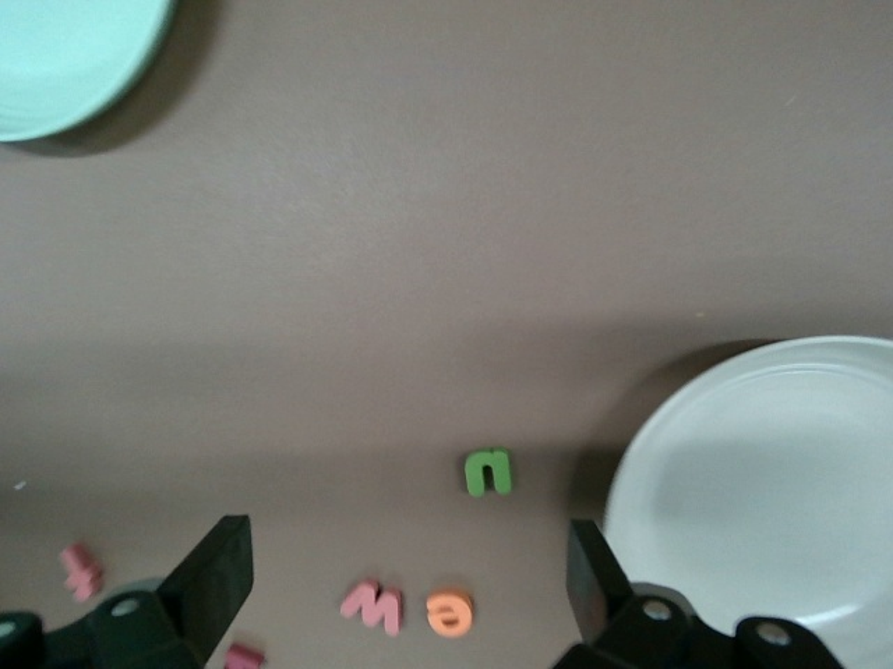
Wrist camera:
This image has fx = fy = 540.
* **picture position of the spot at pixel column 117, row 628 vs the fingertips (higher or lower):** lower
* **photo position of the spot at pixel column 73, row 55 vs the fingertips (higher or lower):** higher
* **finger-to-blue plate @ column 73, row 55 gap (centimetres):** 30.3
